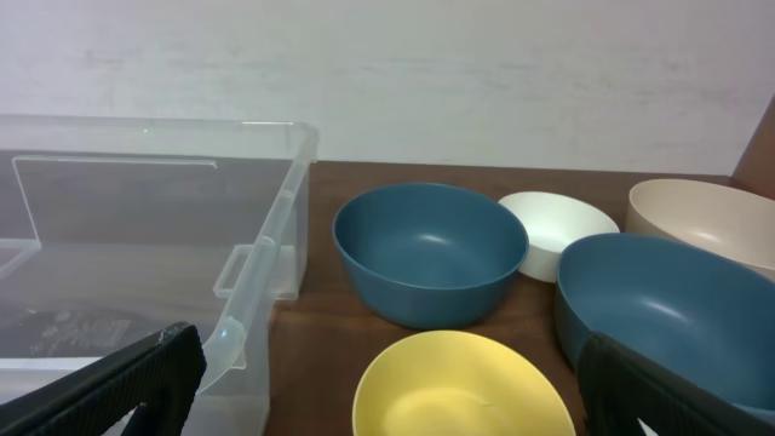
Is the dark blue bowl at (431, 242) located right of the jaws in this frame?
yep
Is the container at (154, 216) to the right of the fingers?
nope
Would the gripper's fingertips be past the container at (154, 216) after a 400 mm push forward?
yep
